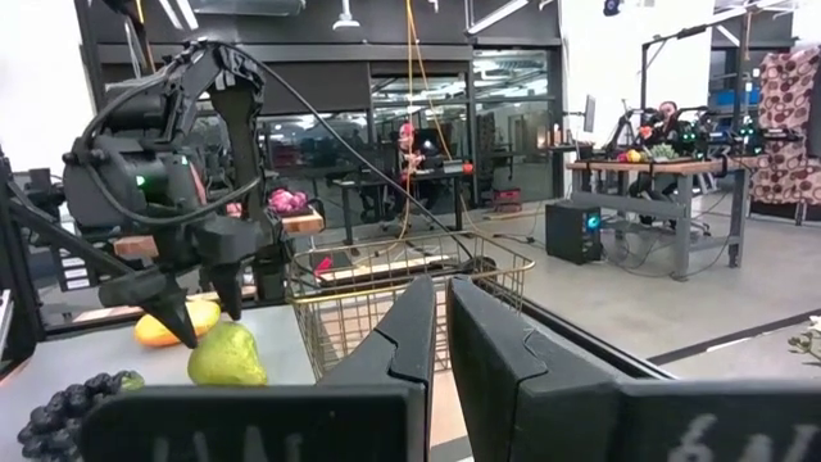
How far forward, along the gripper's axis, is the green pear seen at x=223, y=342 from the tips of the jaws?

Around 29.2 centimeters to go.

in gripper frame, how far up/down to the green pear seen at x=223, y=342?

It's 22.6 centimeters down in the gripper's frame.

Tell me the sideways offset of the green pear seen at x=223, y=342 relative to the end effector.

21.6 centimeters to the left or so.

